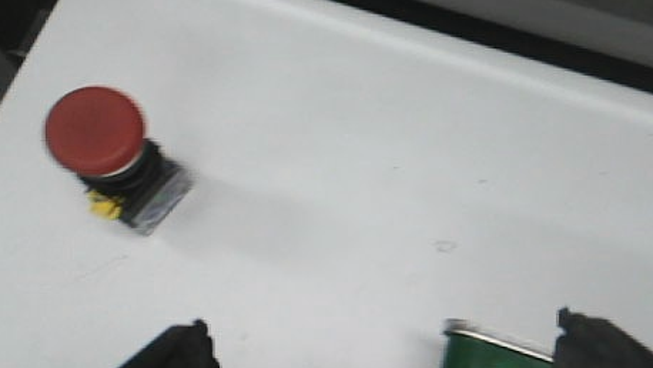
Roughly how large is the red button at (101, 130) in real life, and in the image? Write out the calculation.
Physical size ~ 3.6 cm
Edges: (46, 130), (143, 130)
Size in the image = 143 - 46 = 97 px
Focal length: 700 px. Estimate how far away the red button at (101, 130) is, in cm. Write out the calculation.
Distance = focal length * physical size / size in the image = 700 * 3.6 / 97 = 26.0 cm
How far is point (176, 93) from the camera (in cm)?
35.7
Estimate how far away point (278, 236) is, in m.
0.331
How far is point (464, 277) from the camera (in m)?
0.329
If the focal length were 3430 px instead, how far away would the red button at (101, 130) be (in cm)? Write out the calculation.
Distance = focal length * physical size / size in the image = 3430 * 3.6 / 97 = 127.3 cm
